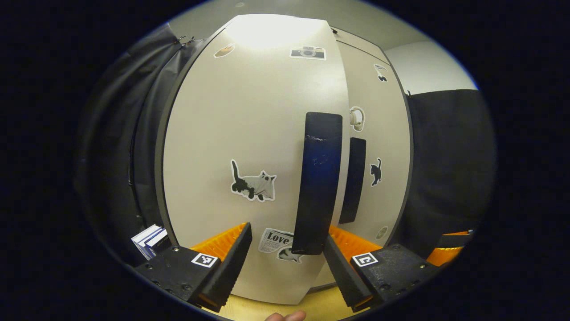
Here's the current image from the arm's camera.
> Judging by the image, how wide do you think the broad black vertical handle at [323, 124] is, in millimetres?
30 mm
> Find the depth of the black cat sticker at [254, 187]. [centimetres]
14.7 cm
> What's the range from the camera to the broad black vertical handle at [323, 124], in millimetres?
107 mm
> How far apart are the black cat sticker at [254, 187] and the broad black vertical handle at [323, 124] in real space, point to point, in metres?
0.099 m
